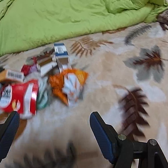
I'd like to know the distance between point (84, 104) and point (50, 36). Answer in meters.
About 0.376 m.
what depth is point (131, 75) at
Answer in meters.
About 0.254 m.
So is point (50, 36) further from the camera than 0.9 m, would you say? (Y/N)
N.
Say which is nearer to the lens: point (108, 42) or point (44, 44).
Point (108, 42).
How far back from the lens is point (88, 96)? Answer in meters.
About 0.235 m.
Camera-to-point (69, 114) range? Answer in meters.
About 0.212 m.
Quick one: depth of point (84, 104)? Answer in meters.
About 0.223 m.
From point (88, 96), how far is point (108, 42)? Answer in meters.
About 0.230 m.
